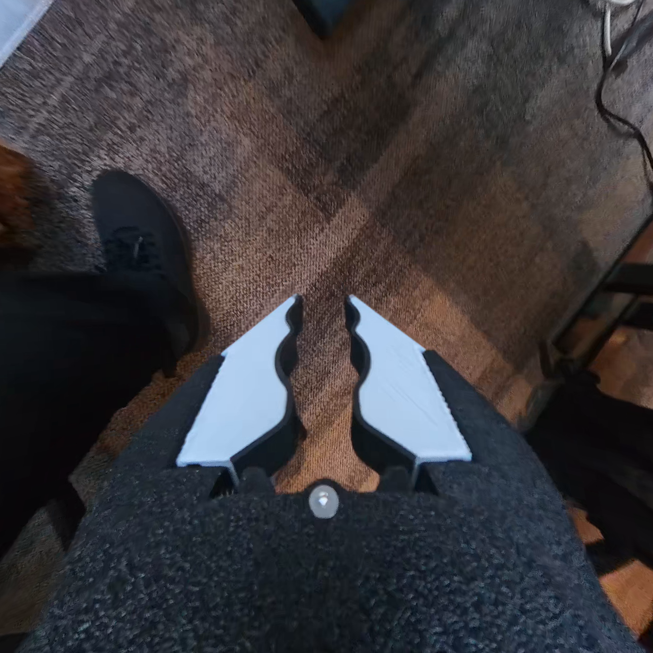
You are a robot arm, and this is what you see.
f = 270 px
<question>The brown patterned carpet located at [353, 177] and the spot at pixel [291, 331]: which is further from the camera?</question>
<answer>brown patterned carpet located at [353, 177]</answer>
<question>So how far away from us is the spot at pixel [206, 53] in this picture (cm)? Roughly is fine. Leave out the unit.</question>
<answer>42</answer>
<question>Estimate the extra distance from the camera to the spot at pixel [391, 201] compared with the spot at pixel [231, 122]. (in cm) Roughly is fine. Leave out the unit.</question>
<answer>12</answer>
